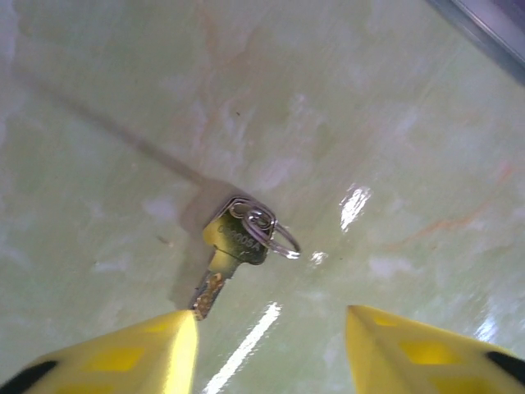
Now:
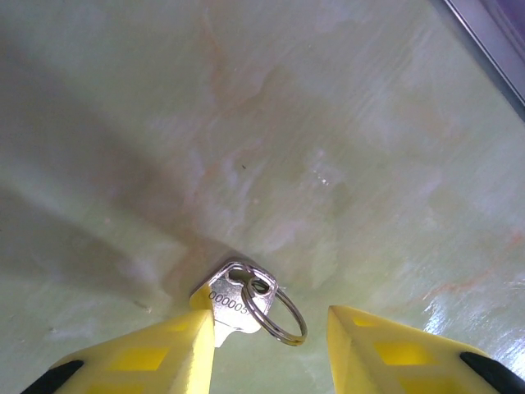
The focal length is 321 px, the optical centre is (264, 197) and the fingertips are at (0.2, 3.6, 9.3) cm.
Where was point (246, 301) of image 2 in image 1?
[250, 233]
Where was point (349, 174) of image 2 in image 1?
[329, 115]
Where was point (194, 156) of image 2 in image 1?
[197, 107]
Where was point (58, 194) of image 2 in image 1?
[97, 145]
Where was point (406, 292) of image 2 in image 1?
[401, 229]
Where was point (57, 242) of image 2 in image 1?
[98, 185]
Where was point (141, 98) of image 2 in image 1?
[153, 63]
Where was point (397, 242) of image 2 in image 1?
[384, 178]
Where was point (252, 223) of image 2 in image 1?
[249, 163]
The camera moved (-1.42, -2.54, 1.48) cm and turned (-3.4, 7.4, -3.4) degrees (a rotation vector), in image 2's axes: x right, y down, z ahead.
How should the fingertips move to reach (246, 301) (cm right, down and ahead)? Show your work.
Same point in image 1: (250, 233)
Lens distortion: small
Without the rotation = (250, 233) rotated by (3.4, -7.4, 3.4) degrees = (207, 212)
Disparity in y = 212 − 301 = -89 px
Pixels from centre = 212 − 197 = 15 px
Depth = (focal length × move down − pixels from centre × move ahead) / disparity = (321 × (-2.54) − 15 × 1.48) / (-89) = (-815.34 − 22.2) / (-89) = -837.54 / (-89) = 9.4 cm
Right of the camera = (x − centre x) × depth / focal length = (246 − 264) × 9.4 / 321 = -0.5 cm
Down from the camera = (y − centre y) × depth / focal length = (301 − 197) × 9.4 / 321 = 3.0 cm
From the fingertips = (right, down, depth) − fingertips = (-0.5, 3.0, 9.4) − (0.2, 3.6, 9.3) = (-0.7, -0.6, 0.1) cm
Between the fingers? yes
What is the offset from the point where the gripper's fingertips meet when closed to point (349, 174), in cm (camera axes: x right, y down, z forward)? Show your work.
Same point in image 1: (329, 115)
Lens distortion: small
Without the rotation = (329, 115) rotated by (3.4, -7.4, 3.4) degrees = (293, 99)
Disparity in y = 99 − 174 = -75 px
Pixels from centre = 99 − 197 = -98 px
Depth = (focal length × move down − pixels from centre × move ahead) / disparity = (321 × (-2.54) − (-98) × 1.48) / (-75) = (-815.34 − (-145.04)) / (-75) = -670.3 / (-75) = 8.9 cm
Right of the camera = (x − centre x) × depth / focal length = (349 − 264) × 8.9 / 321 = 2.4 cm
Down from the camera = (y − centre y) × depth / focal length = (174 − 197) × 8.9 / 321 = -0.6 cm
From the fingertips = (right, down, depth) − fingertips = (2.4, -0.6, 8.9) − (0.2, 3.6, 9.3) = (2.2, -4.2, -0.4) cm
Between the fingers? no
